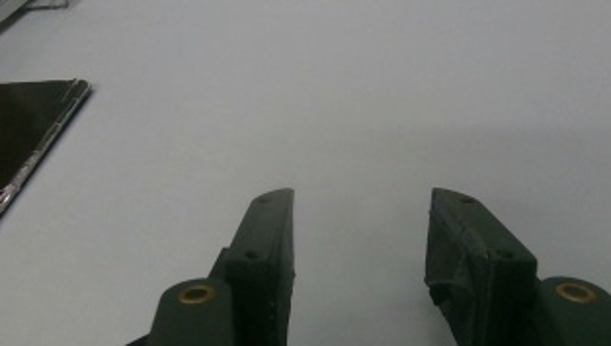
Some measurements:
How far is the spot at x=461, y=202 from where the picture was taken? 0.089 meters
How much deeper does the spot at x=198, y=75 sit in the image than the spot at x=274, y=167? 0.050 meters
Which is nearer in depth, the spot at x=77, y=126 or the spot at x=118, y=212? the spot at x=118, y=212
